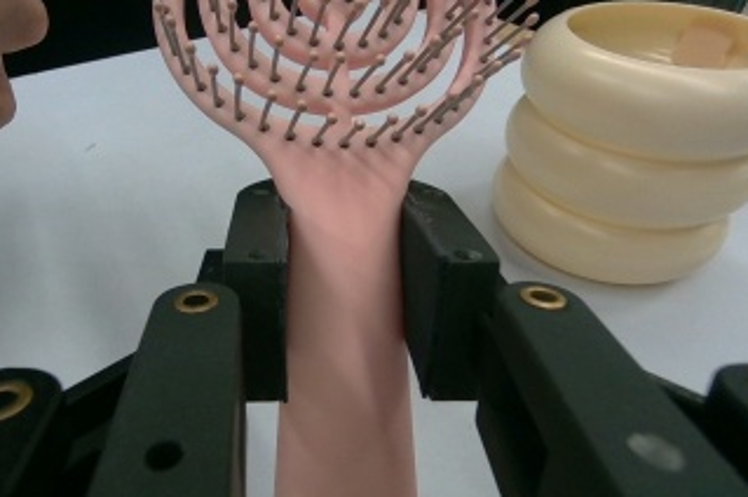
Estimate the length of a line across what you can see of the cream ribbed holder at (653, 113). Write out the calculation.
Real size ≈ 12.9 cm
Edges: (613, 281), (682, 6)
Apparent size = √((682 - 613)² + (281 - 6)²) = 284 px
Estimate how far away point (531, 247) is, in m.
0.24
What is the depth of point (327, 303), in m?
0.10
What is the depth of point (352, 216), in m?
0.10
